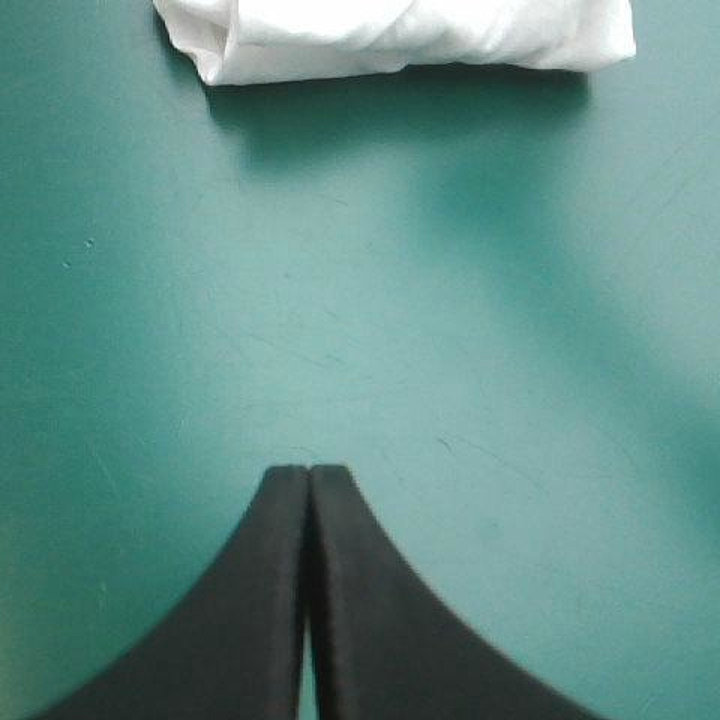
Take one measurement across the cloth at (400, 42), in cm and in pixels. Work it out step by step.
Real size: about 21.6 cm
Opposite edges: (173, 42), (633, 42)
Size in the image = 633 - 173 = 460 px
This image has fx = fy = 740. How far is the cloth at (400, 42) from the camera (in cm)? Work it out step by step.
Distance from the camera = focal length * real size / size in the image = 740 * 21.6 / 460 = 34.7 cm
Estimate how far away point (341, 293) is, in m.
0.334
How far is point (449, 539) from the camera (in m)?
0.307
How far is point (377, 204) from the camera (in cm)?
34.8
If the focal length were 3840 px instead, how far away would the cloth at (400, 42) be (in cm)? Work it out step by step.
Distance from the camera = focal length * real size / size in the image = 3840 * 21.6 / 460 = 180.3 cm
